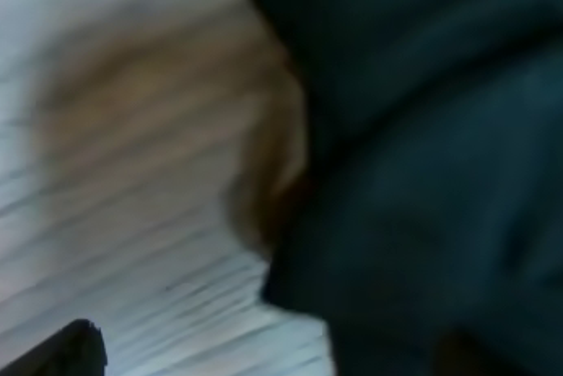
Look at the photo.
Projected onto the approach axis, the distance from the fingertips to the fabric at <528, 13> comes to 5.8 centimeters.
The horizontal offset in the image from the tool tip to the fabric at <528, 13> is 6.3 centimeters right.
